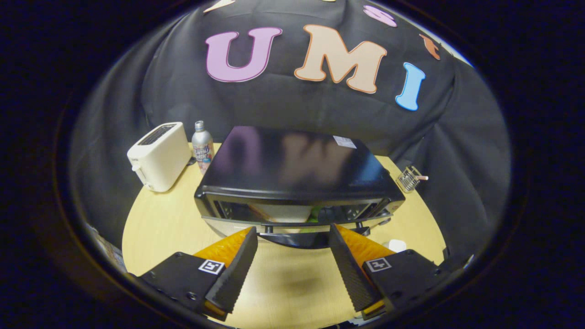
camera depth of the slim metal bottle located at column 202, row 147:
12.9in
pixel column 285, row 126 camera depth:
22.9in
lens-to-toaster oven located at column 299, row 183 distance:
7.4in
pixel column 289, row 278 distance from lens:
8.7in
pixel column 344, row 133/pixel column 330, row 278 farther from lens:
pixel column 344, row 133
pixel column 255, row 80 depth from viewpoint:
17.0in
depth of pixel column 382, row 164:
26.1in
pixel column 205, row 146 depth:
13.1in
